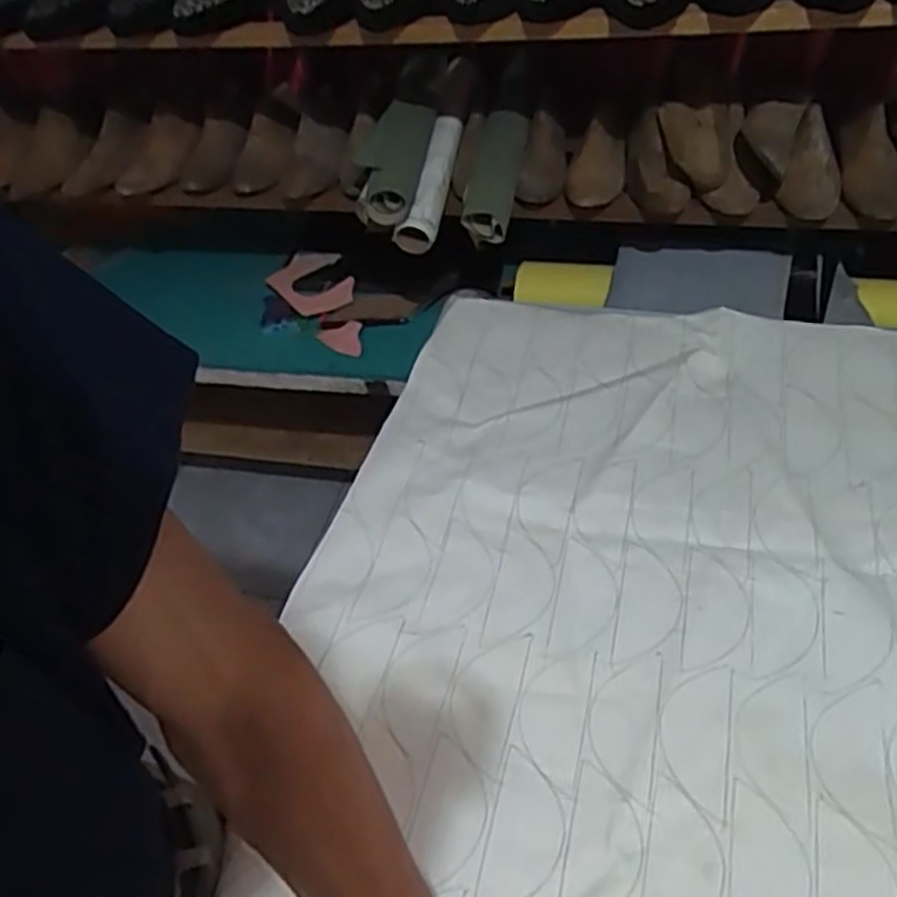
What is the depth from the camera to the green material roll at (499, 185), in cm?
103.8
